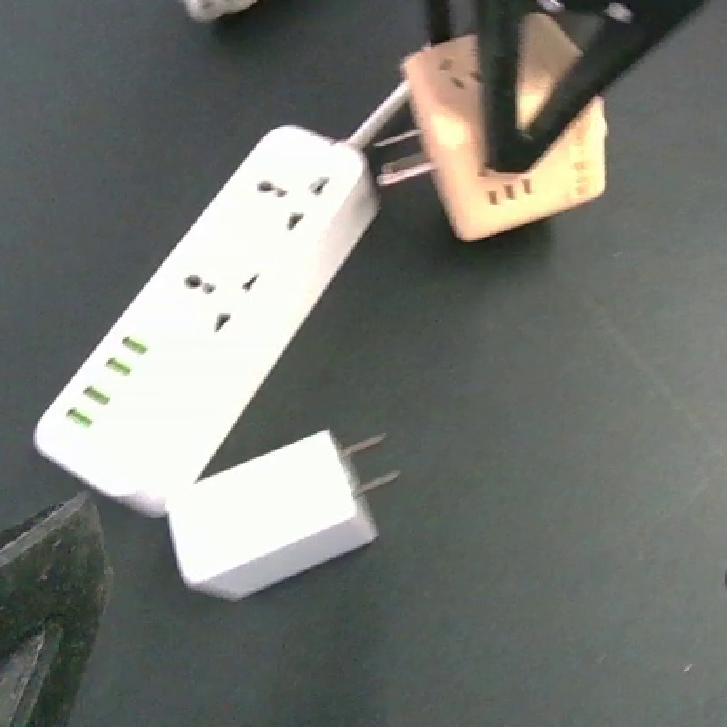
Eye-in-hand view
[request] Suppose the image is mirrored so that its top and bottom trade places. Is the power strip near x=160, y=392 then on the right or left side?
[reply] Left
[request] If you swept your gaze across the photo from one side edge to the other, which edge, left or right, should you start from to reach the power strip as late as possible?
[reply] Right
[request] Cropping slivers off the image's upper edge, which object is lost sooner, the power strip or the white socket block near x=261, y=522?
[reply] The power strip
